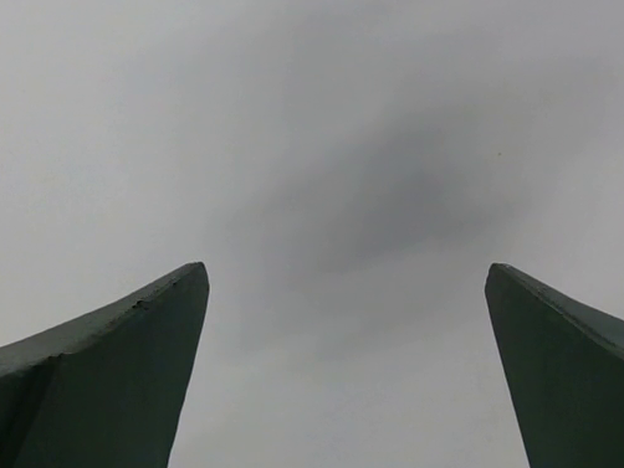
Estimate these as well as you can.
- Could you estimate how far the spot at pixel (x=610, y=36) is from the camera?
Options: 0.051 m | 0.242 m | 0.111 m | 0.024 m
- 0.242 m
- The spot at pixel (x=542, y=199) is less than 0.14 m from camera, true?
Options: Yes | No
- No
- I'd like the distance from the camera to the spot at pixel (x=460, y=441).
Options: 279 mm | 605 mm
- 279 mm
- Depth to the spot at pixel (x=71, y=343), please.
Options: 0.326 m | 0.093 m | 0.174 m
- 0.093 m
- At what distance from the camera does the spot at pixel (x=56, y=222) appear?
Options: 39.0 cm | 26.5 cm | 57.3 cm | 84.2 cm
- 26.5 cm
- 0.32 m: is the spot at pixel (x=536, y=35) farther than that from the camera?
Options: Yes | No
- No
